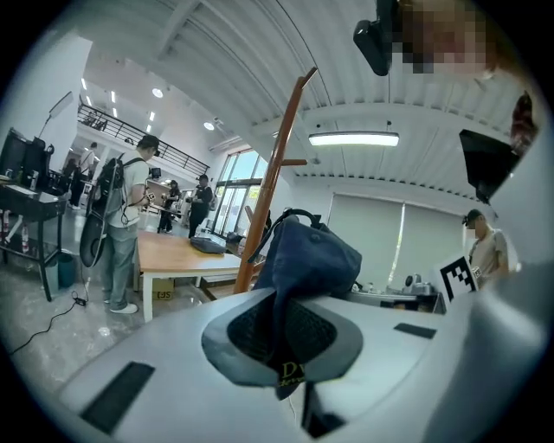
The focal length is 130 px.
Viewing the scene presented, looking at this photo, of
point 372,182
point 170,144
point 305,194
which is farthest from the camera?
point 170,144

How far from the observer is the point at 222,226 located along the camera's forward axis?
5599 mm

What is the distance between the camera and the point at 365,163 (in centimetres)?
218.1

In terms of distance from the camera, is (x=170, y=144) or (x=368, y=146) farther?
(x=170, y=144)

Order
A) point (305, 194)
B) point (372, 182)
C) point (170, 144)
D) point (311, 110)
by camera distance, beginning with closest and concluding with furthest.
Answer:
point (311, 110), point (372, 182), point (305, 194), point (170, 144)

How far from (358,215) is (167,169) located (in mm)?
8379

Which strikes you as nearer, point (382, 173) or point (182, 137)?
point (382, 173)

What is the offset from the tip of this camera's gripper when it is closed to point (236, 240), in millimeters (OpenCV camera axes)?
(-1328, 554, 4084)

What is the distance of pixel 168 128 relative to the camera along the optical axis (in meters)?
4.388

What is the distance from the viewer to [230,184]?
593.3 cm

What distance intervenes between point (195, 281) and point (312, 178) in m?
3.590

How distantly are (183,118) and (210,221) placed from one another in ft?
17.864

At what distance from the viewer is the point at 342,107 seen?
4.045ft

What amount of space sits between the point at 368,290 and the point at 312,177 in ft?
9.981

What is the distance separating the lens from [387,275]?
91.76 inches

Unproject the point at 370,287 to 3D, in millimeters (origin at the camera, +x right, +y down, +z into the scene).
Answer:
(1810, 1253, 2041)

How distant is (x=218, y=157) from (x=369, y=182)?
7674 mm

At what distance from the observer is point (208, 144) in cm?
629.8

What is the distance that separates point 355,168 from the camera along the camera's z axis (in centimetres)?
247.5

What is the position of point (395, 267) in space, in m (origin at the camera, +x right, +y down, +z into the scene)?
(2.681, 1.025, 2.273)

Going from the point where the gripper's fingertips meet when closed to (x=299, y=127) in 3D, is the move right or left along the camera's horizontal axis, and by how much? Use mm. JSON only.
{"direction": "right", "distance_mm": 323}

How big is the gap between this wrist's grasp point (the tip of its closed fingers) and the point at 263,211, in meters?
0.207

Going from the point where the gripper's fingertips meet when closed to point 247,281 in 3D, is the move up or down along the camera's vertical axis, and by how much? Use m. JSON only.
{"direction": "down", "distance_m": 0.085}

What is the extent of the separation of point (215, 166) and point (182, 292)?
7.225m

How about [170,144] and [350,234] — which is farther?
[170,144]

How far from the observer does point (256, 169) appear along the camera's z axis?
521.8 centimetres

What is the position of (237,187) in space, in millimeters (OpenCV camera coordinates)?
(-1766, -1603, 5668)
